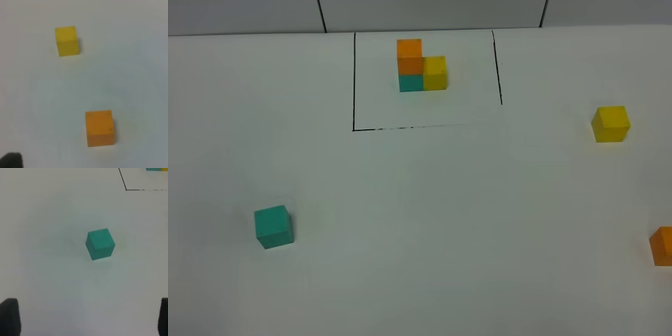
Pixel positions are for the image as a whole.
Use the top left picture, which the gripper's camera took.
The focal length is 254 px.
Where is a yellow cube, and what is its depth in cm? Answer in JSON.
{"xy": [67, 40], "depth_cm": 46.7}
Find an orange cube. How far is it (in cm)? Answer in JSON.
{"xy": [99, 128], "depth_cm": 35.8}
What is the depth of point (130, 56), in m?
0.50
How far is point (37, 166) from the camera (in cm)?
35.9
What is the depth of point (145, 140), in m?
0.39
